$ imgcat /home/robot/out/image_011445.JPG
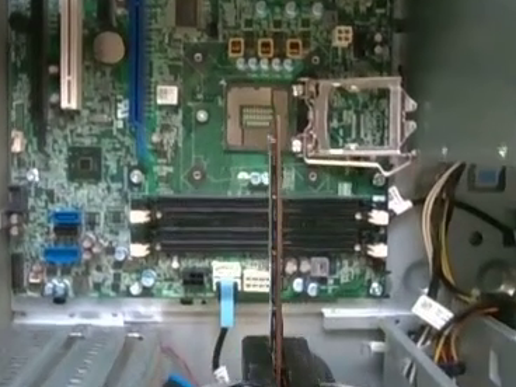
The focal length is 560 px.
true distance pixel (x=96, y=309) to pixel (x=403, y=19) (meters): 0.280
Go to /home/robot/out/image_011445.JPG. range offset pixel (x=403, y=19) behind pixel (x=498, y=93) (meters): 0.126
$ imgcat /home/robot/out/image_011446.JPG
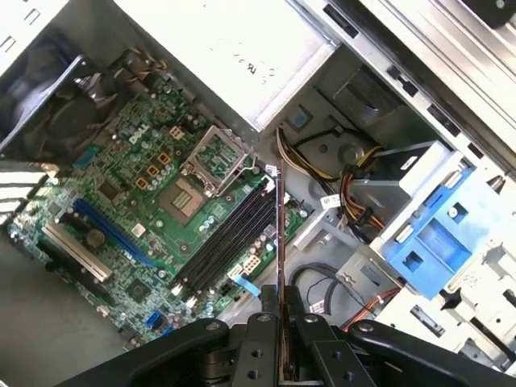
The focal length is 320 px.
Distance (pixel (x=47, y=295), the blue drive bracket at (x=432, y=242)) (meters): 0.361
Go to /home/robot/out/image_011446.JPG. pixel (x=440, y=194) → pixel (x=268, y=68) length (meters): 0.141
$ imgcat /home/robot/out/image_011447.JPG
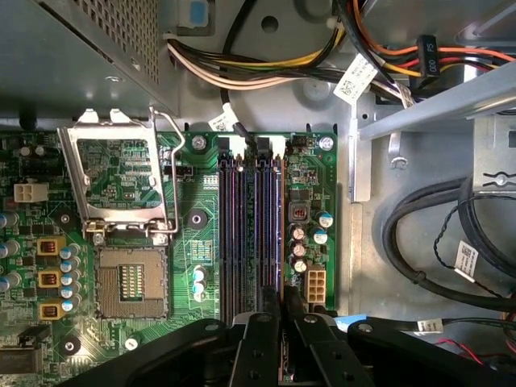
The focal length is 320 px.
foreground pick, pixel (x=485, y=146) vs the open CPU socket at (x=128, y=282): pixel (x=485, y=146)
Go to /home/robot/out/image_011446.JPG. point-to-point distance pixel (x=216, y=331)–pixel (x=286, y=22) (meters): 0.192
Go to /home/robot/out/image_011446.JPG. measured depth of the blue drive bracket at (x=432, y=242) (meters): 0.211
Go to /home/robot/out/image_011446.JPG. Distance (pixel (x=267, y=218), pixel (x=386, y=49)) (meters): 0.205
